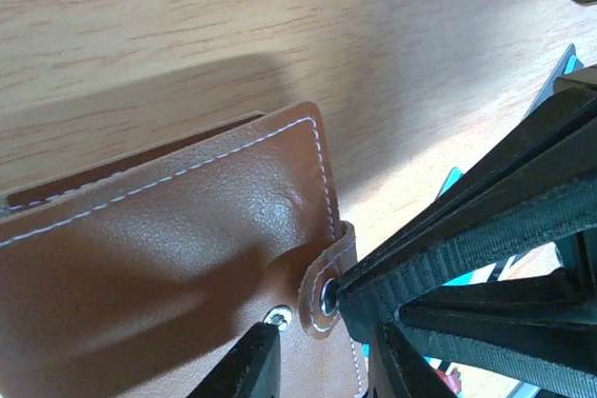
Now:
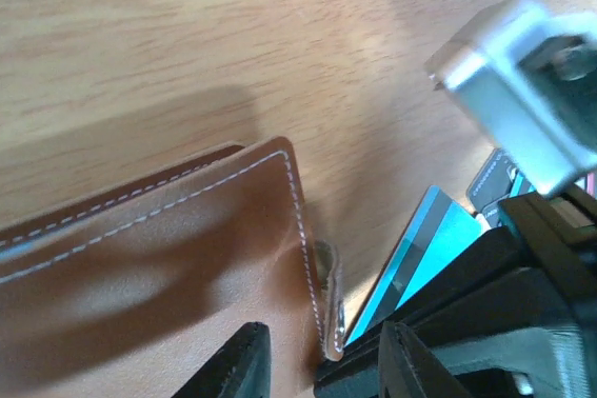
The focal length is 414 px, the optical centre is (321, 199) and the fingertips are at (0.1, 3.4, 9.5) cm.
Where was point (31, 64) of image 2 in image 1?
[66, 13]
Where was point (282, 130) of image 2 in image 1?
[312, 100]
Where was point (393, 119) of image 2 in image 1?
[419, 96]
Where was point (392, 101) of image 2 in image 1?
[418, 77]
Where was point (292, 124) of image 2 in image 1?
[321, 96]
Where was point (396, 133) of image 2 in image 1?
[421, 111]
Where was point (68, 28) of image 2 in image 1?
out of view
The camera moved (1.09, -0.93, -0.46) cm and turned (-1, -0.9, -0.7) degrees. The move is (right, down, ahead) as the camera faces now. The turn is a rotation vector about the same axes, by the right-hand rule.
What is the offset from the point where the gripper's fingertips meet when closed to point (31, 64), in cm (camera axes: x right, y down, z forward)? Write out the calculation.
Match in image 1: (66, 13)
Lens distortion: small
Without the rotation = (66, 13) rotated by (1, 0.9, 0.7) degrees = (75, 3)
Parallax in y = 3 - 64 = -61 px
Pixels from centre = 3 - 199 = -196 px
Depth = (focal length × move down - pixels from centre × move ahead) / parallax = (414 × (-0.93) - (-196) × (-0.46)) / (-61) = (-385.02 - 90.16) / (-61) = -475.18 / (-61) = 7.8 cm
Right of the camera ≈ -5.6 cm
Down from the camera ≈ -2.6 cm
Offset = (right, down, depth) - fingertips = (-5.6, -2.6, 7.8) - (0.1, 3.4, 9.5) = (-5.7, -6.0, -1.7) cm
Is that point where the fingertips would close? no
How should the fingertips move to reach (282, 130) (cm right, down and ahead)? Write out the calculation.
Match in image 1: (312, 100)
Lens distortion: small
Without the rotation = (312, 100) rotated by (1, 0.9, 0.7) degrees = (320, 92)
Parallax in x = 320 - 282 = 38 px
Pixels from centre = 320 - 321 = -1 px
Depth = (focal length × move right - pixels from centre × move ahead) / parallax = (414 × 1.09 - (-1) × (-0.46)) / 38 = (451.26 - 0.46) / 38 = 450.8 / 38 = 11.9 cm
Right of the camera = (x - centre x) × depth / focal length = (282 - 321) × 11.9 / 414 = -1.1 cm
Down from the camera = (y - centre y) × depth / focal length = (130 - 199) × 11.9 / 414 = -2.0 cm
Offset = (right, down, depth) - fingertips = (-1.1, -2.0, 11.9) - (0.1, 3.4, 9.5) = (-1.2, -5.4, 2.4) cm
Is that point where the fingertips would close? no
